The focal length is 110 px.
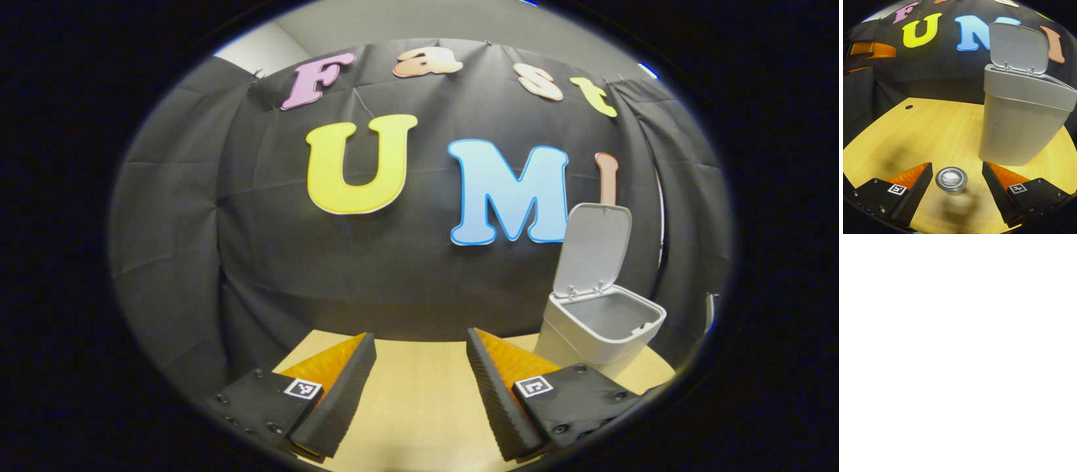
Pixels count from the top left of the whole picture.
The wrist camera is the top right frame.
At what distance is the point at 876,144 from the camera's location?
1.175 ft

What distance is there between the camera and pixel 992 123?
0.659 ft

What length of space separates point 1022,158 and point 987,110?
20.7cm

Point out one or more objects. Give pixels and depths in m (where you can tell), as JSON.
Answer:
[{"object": "grey garbage bin", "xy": [1021, 124], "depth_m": 0.172}, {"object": "wooden tabletop", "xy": [917, 129], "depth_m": 0.441}, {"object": "pop can", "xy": [950, 179]}]

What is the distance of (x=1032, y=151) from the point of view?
21.2cm

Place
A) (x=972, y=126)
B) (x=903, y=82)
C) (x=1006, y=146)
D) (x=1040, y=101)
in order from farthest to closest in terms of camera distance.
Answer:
1. (x=903, y=82)
2. (x=972, y=126)
3. (x=1006, y=146)
4. (x=1040, y=101)

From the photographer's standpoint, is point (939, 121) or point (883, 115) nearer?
point (939, 121)

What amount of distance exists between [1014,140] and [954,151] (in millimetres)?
214

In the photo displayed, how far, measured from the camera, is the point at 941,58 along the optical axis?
18.90 inches

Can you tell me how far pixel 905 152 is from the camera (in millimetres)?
333

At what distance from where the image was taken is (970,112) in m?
0.546

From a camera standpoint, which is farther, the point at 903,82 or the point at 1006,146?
the point at 903,82

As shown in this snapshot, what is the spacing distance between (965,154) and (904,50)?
2.475 feet

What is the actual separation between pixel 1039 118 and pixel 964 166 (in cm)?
26.0

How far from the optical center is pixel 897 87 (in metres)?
0.659

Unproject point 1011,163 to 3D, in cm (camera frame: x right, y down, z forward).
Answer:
(16.4, 16.2, 26.9)

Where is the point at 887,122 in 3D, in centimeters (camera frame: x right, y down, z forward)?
(-41.9, 3.4, 49.5)

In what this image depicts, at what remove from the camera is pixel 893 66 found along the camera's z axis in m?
0.549
